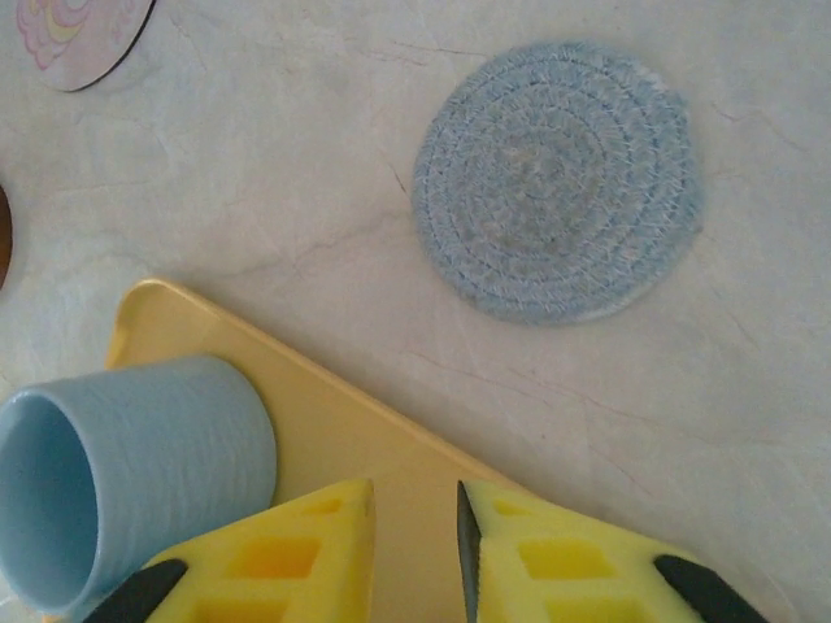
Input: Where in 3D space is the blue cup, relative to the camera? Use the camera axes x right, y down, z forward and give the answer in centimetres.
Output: (-10.6, 5.6, 19.0)
